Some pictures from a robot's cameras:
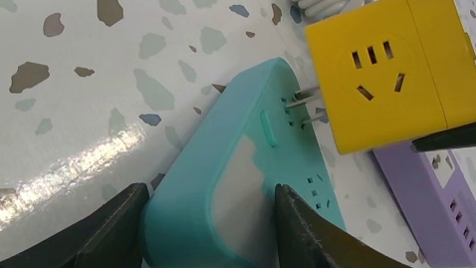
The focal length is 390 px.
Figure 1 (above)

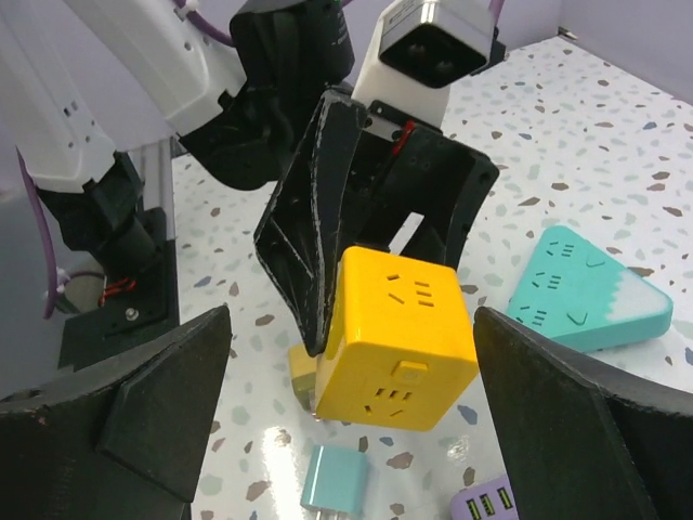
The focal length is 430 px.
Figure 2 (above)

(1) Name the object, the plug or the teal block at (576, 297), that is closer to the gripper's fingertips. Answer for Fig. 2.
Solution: The plug
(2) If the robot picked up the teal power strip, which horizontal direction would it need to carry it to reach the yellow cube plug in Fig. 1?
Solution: Right
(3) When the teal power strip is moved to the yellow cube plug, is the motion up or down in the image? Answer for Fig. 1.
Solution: Up
